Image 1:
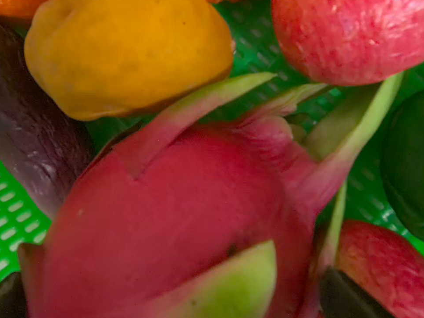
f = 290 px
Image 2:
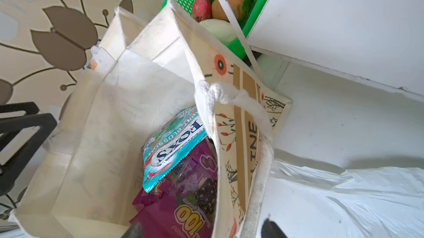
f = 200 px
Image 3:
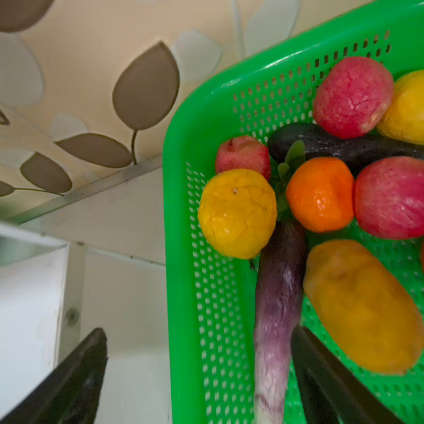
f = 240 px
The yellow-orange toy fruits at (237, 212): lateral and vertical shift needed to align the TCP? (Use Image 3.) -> Right: 0.030 m, up: 0.004 m
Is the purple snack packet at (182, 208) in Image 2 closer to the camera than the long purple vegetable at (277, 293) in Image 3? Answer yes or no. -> No
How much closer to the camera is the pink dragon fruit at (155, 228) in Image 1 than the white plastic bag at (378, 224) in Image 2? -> 0.211 m
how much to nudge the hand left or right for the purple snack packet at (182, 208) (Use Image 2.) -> Left: 0.028 m
